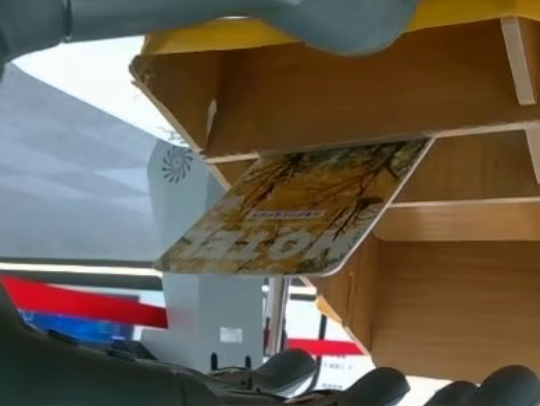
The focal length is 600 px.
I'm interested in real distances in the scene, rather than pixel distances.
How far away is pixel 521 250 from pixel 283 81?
137 millimetres

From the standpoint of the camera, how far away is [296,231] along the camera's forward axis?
141 millimetres

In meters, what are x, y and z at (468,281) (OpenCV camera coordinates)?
(0.089, 0.035, 0.258)

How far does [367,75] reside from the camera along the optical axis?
0.166 meters

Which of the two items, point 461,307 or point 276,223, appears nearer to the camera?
point 276,223

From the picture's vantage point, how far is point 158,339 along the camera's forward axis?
121.4 centimetres

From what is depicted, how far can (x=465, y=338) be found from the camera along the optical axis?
0.817ft

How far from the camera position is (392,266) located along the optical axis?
0.928 feet

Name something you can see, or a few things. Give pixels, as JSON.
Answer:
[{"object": "printed room key card", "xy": [300, 210]}]

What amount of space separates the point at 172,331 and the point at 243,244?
1.095 meters

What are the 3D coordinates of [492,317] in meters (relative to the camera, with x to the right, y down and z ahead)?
(0.096, 0.049, 0.246)

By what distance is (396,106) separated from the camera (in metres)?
0.156

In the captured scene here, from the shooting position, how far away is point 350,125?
16.2cm

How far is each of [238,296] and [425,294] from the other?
0.992 metres

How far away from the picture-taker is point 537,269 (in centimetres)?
24.3
